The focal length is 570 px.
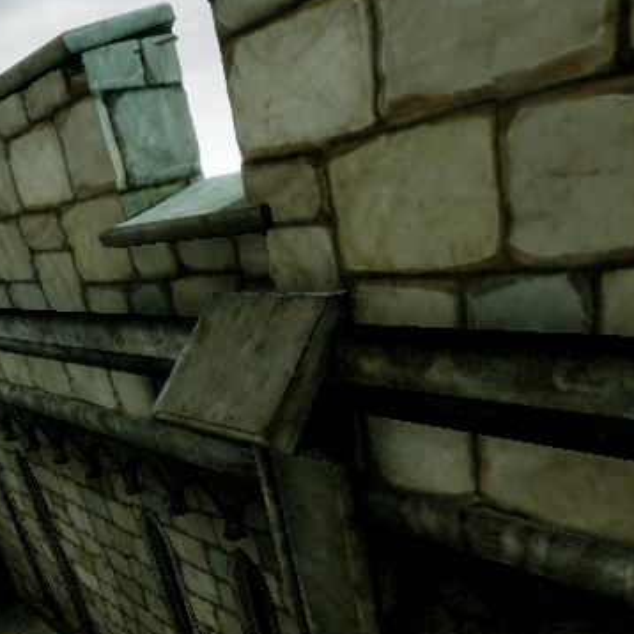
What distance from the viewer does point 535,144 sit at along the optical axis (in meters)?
1.52

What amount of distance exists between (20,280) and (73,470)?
76.7 inches

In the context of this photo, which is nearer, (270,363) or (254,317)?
(270,363)

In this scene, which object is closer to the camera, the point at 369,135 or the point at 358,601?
the point at 369,135

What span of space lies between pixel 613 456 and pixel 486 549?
614 millimetres

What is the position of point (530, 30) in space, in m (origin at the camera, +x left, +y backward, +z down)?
(-0.46, -1.45, -0.63)

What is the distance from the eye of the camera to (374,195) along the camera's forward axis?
5.94 feet

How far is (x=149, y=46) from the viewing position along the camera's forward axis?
2684 mm

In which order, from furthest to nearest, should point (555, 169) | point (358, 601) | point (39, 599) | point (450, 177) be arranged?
point (39, 599) → point (358, 601) → point (450, 177) → point (555, 169)

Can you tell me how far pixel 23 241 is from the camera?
3.20m

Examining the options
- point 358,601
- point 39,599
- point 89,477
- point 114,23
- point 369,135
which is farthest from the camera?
point 39,599

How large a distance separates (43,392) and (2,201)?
139 cm

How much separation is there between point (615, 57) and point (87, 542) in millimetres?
5284

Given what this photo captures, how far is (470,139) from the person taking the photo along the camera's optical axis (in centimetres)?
161

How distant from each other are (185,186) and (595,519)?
225cm

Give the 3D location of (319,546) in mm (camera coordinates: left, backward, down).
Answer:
(-2, -2418, 1010)

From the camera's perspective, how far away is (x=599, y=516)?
67.7 inches

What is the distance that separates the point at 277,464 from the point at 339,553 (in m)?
0.45

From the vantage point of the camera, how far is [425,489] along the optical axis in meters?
2.04

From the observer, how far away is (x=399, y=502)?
6.97 feet

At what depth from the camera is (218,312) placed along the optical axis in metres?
2.22

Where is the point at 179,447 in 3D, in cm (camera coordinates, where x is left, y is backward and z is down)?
(74, -289, 70)
